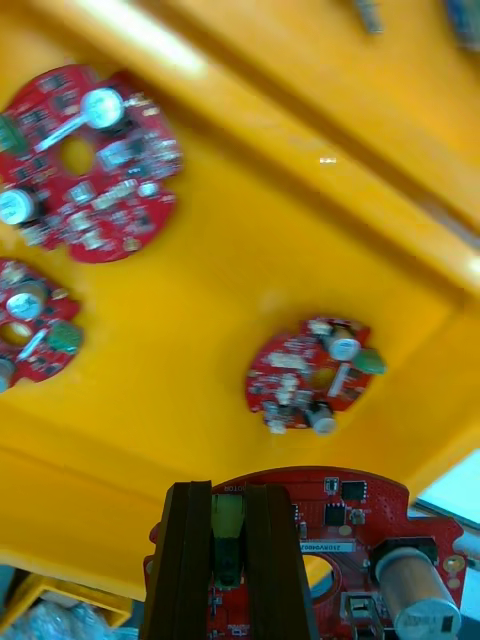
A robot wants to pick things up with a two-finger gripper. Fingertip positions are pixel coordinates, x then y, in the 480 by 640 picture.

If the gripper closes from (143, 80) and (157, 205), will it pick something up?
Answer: No

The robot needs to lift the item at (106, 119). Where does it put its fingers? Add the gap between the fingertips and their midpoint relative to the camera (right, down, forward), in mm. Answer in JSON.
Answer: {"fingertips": [[95, 152], [127, 68]], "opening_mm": 39, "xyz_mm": [-55, -92, 180]}

